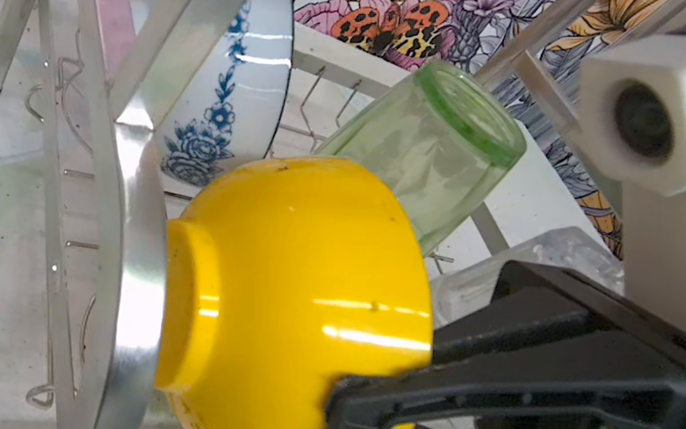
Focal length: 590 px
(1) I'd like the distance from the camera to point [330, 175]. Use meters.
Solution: 0.199
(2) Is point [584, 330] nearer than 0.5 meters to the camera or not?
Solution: yes
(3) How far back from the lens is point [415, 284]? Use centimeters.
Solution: 18.6
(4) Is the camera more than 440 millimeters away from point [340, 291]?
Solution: no
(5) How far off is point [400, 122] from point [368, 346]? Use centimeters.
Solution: 16.4
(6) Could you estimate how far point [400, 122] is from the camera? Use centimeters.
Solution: 31.9
